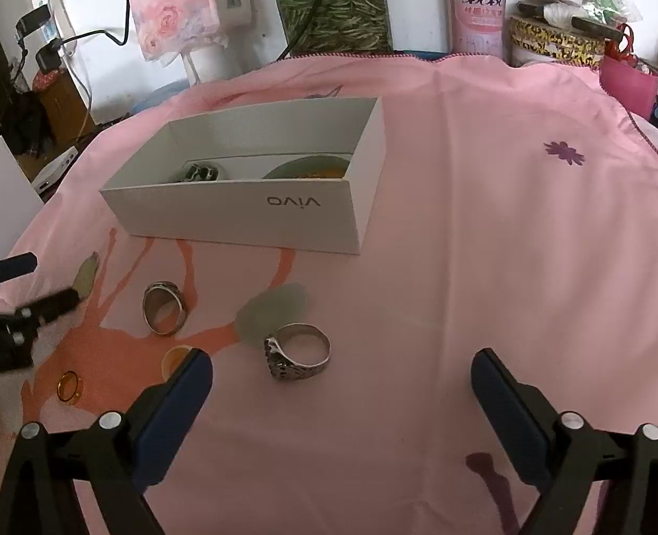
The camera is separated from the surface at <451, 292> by 139 mm.
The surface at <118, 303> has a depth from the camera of 179 mm.
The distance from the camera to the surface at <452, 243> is 156 mm.
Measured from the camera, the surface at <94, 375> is 146 mm away.
